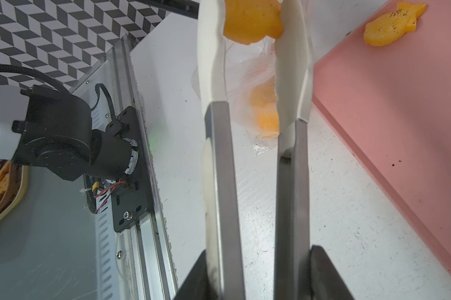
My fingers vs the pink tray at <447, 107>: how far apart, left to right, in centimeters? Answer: right by 17.8
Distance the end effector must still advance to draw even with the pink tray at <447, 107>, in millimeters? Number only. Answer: 139
